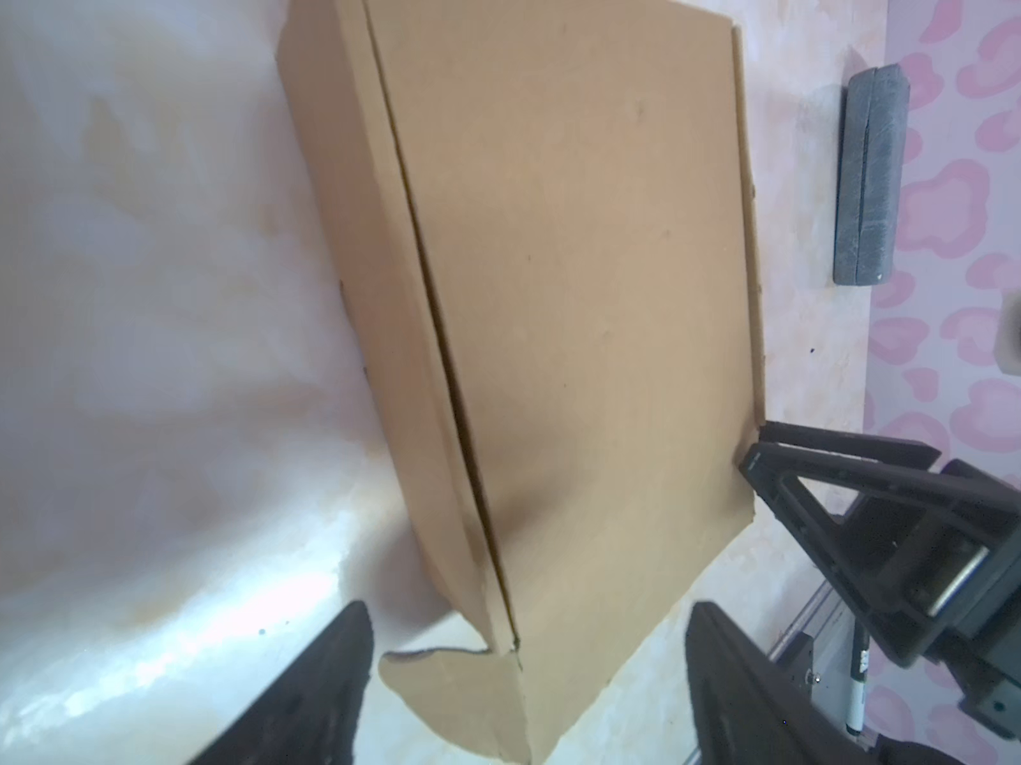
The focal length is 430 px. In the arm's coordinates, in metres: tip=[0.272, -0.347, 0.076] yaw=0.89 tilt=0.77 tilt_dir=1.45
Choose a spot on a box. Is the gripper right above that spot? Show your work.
Box: pixel (568, 298)
Where the gripper would land: (477, 592)
Gap right in the picture ≈ 0.028 m
Gap up in the picture ≈ 0.070 m
Picture right, in the arm's axes = (cos(yaw), sin(yaw)) = (cos(0.89), sin(0.89)) = (0.629, 0.777)
Picture up, in the arm's axes = (-sin(yaw), cos(yaw)) = (-0.777, 0.629)
Move = gap right × picture right + gap up × picture up = 0.028 × (0.629, 0.777) + 0.070 × (-0.777, 0.629) = (-0.037, 0.066) m
New position = tip + move = (0.272, -0.347) + (-0.037, 0.066) = (0.235, -0.281) m
Distance to move = √((-0.037)² + 0.066²) = 0.076 m
Lined up (within 0.02 m)? 0.076 ≥ 0.02, so no
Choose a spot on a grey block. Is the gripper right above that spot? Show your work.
Grey block: pixel (870, 173)
Where the gripper would land: (477, 592)
Gap right in the picture ≈ 0.394 m
Gap up in the picture ≈ 0.190 m
Picture right, in the arm's axes = (cos(yaw), sin(yaw)) = (cos(0.89), sin(0.89)) = (0.629, 0.777)
Picture up, in the arm's axes = (-sin(yaw), cos(yaw)) = (-0.777, 0.629)
Move = gap right × picture right + gap up × picture up = 0.394 × (0.629, 0.777) + 0.190 × (-0.777, 0.629) = (0.100, 0.426) m
New position = tip + move = (0.272, -0.347) + (0.100, 0.426) = (0.372, 0.079) m
Distance to move = √(0.100² + 0.426²) = 0.438 m
Lined up (within 0.02 m)? 0.438 ≥ 0.02, so no
